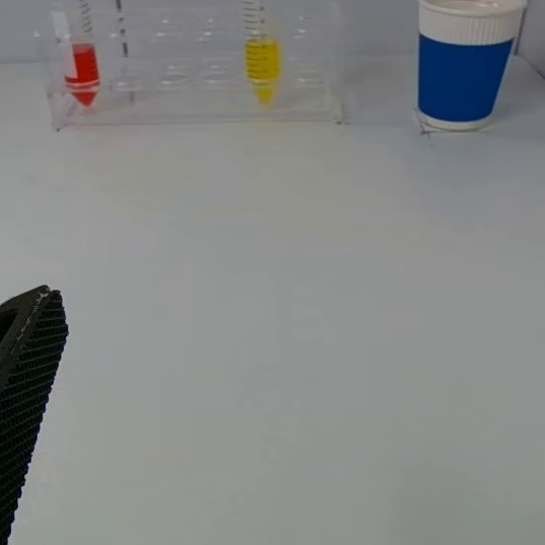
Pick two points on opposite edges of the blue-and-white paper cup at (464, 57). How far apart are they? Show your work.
Actual size ≈ 6.4 cm
Edge pixels: (420, 57), (509, 58)
Size in the image = √((509 - 420)² + (58 - 57)²) = 89 px
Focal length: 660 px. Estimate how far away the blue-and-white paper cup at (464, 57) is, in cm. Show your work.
Distance from the camera = focal length · actual size / size in the image = 660 · 6.4 / 89 = 47.5 cm
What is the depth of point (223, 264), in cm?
38.0
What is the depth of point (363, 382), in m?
0.304
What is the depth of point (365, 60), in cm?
65.0
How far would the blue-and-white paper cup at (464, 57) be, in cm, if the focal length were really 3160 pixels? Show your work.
Distance from the camera = focal length · actual size / size in the image = 3160 · 6.4 / 89 = 227.2 cm
